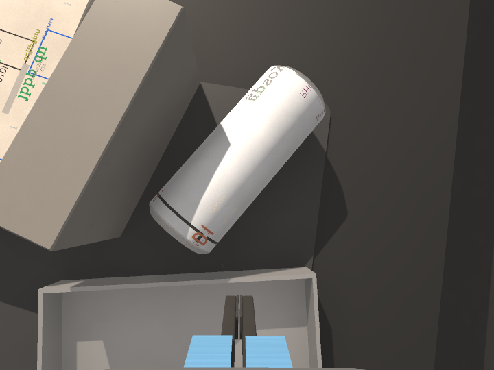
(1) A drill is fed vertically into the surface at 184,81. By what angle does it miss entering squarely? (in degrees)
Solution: Approx. 90°.
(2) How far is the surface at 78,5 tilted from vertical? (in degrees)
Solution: Approx. 90°.
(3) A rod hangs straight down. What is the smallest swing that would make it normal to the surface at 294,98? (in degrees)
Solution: Approx. 8°.
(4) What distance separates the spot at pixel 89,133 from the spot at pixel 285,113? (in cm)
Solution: Approx. 11.3 cm.
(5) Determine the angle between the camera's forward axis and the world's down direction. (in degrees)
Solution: Approx. 6°.
